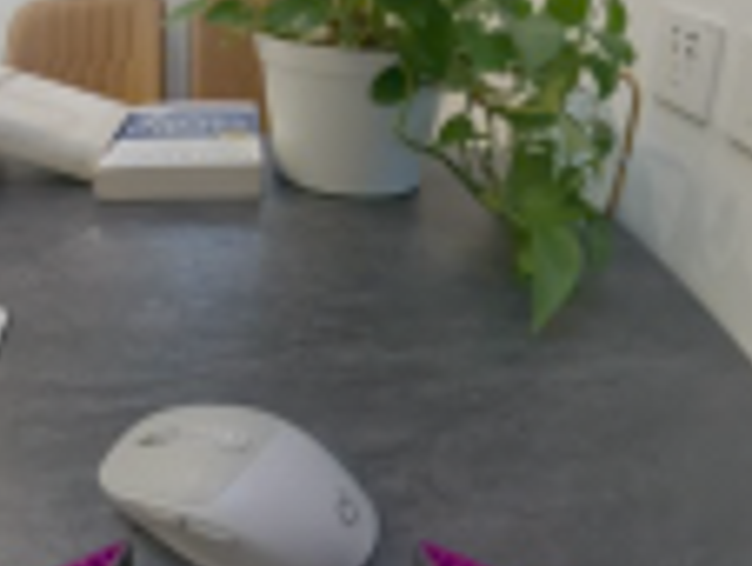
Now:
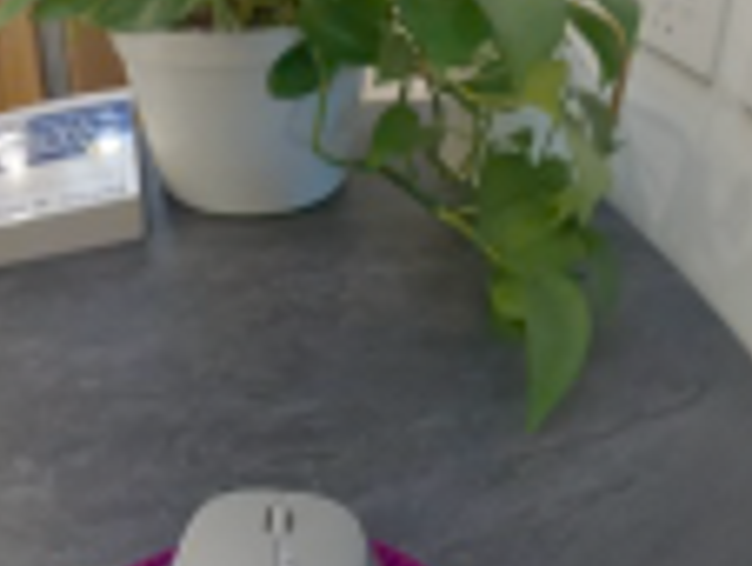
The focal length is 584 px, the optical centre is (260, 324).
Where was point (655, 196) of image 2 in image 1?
[664, 223]
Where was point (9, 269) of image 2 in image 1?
[150, 202]
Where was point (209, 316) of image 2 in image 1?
[305, 245]
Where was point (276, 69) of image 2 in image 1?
[376, 81]
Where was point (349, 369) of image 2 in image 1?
[405, 286]
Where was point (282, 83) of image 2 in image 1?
[380, 92]
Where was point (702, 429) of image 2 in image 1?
[679, 370]
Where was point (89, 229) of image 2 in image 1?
[219, 183]
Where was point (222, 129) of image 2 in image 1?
[332, 123]
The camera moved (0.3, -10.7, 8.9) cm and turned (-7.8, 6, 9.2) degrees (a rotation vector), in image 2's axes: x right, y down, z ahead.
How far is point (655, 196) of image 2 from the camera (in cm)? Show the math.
Match in image 1: (664, 223)
Lens distortion: too large to triangulate
Depth ~ 34.5 cm
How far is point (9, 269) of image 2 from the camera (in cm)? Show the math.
Match in image 1: (150, 202)
Lens distortion: too large to triangulate
Depth ~ 34.6 cm
